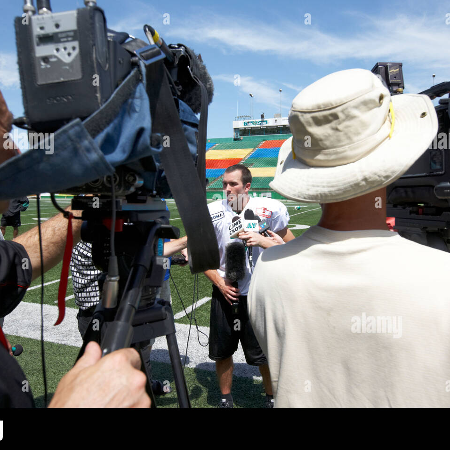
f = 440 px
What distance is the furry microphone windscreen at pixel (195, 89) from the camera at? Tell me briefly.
I'd say 90 cm.
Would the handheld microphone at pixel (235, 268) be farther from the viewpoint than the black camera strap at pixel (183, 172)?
Yes
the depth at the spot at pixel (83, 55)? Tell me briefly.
63 cm or so.
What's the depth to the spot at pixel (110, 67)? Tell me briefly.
The spot at pixel (110, 67) sits about 66 cm away.
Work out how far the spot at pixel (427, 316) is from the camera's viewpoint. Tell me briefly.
Approximately 68 cm.
